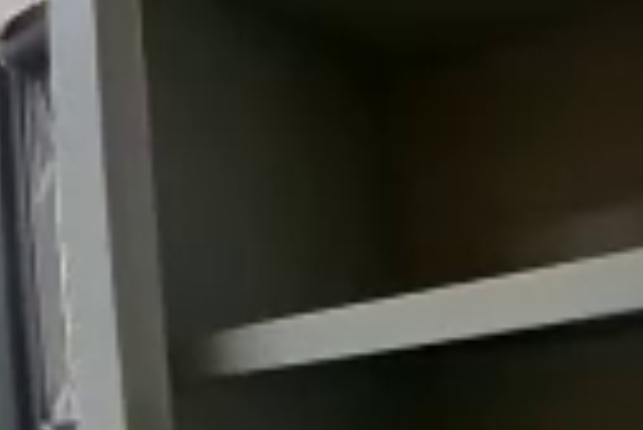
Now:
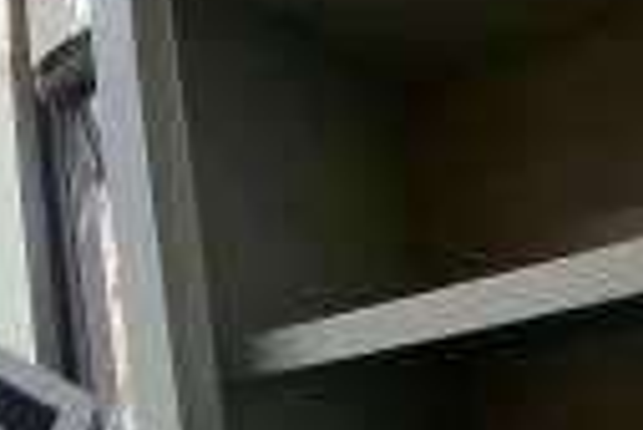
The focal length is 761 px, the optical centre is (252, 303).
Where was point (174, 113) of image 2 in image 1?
[135, 80]
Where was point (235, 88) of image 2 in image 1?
[203, 58]
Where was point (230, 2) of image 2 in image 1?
out of view
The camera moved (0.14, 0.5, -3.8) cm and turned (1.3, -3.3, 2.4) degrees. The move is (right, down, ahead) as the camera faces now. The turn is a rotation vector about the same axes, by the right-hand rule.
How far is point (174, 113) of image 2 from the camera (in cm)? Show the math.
In image 1: (135, 80)
Lens distortion: small
Without the rotation = (135, 80) rotated by (-1.3, 3.3, -2.4) degrees = (171, 104)
Disparity in y = 104 − 113 = -9 px, too small to triangulate
Estimated depth ≈ 38.2 cm
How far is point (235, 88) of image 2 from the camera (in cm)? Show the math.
In image 1: (203, 58)
Lens distortion: too large to triangulate
Estimated depth ≈ 44.5 cm
